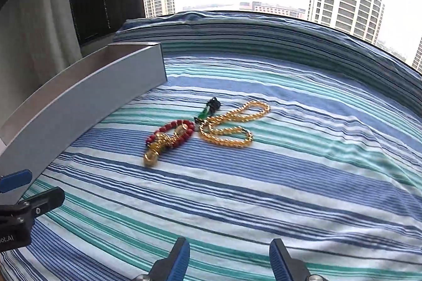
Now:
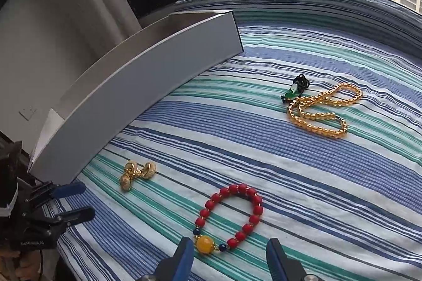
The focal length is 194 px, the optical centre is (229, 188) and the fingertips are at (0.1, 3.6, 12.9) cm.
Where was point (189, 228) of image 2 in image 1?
[117, 237]
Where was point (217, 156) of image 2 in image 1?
[138, 173]
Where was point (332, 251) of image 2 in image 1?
[245, 240]
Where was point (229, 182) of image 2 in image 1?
[147, 193]
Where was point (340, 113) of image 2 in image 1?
[247, 126]
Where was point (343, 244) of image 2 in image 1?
[255, 233]
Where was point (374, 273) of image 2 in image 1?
[294, 254]
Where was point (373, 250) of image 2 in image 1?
[288, 234]
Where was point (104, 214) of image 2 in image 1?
[42, 233]
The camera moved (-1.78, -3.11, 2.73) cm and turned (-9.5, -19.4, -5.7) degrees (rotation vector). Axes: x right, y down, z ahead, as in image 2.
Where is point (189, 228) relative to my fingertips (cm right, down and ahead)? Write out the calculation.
Match in image 1: (117, 237)
Lens distortion: too large to triangulate
Estimated depth ≈ 19.2 cm
Right of the camera ≈ -4.1 cm
Down from the camera ≈ 4.1 cm
From the fingertips = (right, down, depth) − fingertips = (-4.1, 4.1, 19.2) − (0.1, 3.6, 12.9) = (-4.2, 0.5, 6.3) cm
Is that point where the fingertips would close? no
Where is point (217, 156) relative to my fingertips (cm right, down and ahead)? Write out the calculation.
Match in image 1: (138, 173)
Lens distortion: too large to triangulate
Estimated depth ≈ 22.1 cm
Right of the camera = (x − centre x) × depth / focal length = (217 − 229) × 22.1 / 194 = -1.4 cm
Down from the camera = (y − centre y) × depth / focal length = (156 − 188) × 22.1 / 194 = -3.6 cm
From the fingertips = (right, down, depth) − fingertips = (-1.4, -3.6, 22.1) − (0.1, 3.6, 12.9) = (-1.5, -7.2, 9.2) cm
Is that point where the fingertips would close? no
